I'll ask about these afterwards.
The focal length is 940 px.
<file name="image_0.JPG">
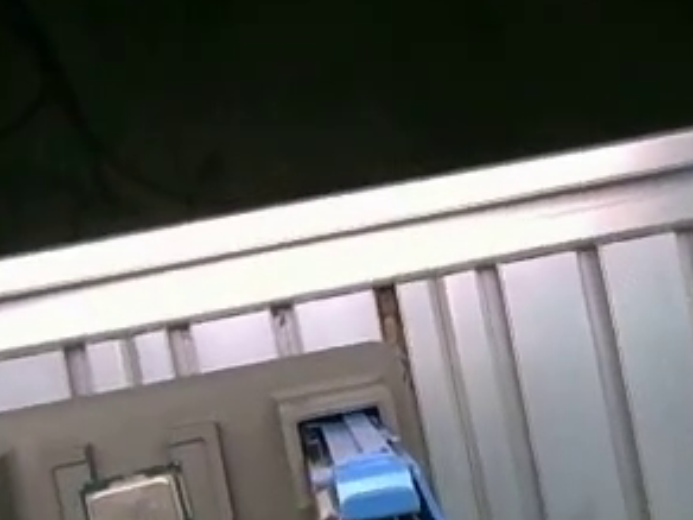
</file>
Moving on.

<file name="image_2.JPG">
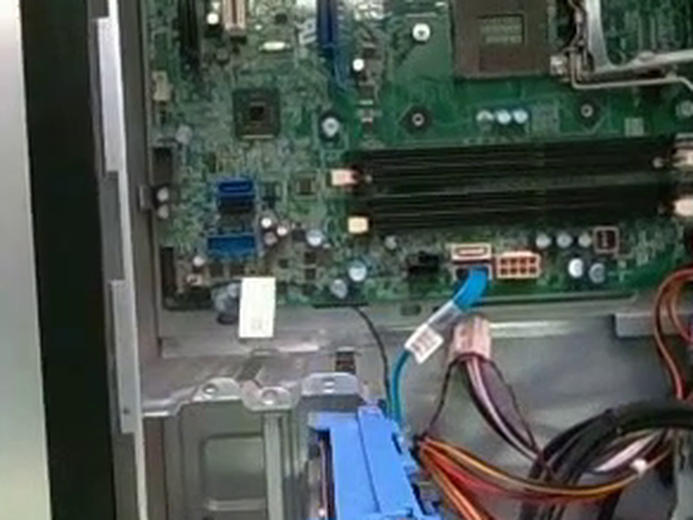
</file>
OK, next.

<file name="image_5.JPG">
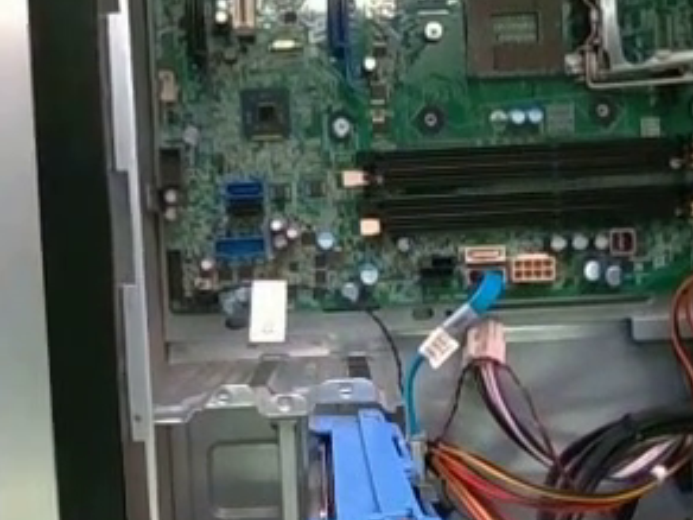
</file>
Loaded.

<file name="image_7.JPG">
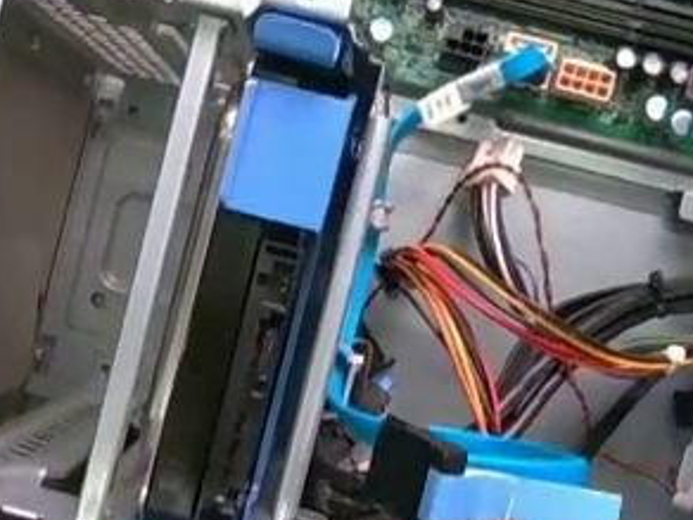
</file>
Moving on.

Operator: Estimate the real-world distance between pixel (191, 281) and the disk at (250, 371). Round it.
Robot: About 2 centimeters.
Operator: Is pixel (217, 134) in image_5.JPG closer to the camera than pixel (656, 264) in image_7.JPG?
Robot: Nope.
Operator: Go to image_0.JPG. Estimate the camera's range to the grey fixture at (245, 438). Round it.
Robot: About 34 centimeters.
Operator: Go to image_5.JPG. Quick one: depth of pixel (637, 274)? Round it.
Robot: About 41 centimeters.
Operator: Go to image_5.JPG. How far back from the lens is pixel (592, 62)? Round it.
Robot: About 41 centimeters.
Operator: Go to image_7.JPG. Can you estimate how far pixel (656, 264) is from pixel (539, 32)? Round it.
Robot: About 9 centimeters.
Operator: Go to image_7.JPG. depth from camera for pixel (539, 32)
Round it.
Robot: About 32 centimeters.
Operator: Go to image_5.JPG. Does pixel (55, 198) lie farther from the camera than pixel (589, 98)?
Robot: Nope.
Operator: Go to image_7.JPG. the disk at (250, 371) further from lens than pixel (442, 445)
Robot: Yep.
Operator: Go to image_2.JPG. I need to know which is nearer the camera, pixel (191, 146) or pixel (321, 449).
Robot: Pixel (321, 449).
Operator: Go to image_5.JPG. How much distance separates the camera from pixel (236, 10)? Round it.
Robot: About 40 centimeters.
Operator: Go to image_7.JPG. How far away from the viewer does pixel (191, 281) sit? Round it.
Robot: About 19 centimeters.
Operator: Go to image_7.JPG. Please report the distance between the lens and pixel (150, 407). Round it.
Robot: About 19 centimeters.
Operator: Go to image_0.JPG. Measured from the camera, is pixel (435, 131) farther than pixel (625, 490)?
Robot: Yep.
